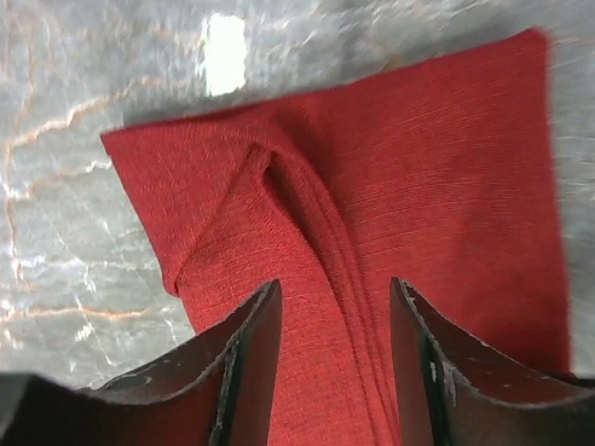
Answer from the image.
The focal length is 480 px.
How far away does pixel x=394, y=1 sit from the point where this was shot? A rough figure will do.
17 cm.

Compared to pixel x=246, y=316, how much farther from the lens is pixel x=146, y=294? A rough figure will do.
12 cm.

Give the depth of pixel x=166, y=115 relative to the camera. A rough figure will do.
20 cm.

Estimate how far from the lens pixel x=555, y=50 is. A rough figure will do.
17 cm.

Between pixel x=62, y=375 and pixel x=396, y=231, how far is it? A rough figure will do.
20 cm.

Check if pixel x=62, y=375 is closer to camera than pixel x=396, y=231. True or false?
False.

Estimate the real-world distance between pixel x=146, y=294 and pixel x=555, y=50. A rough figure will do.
21 cm.

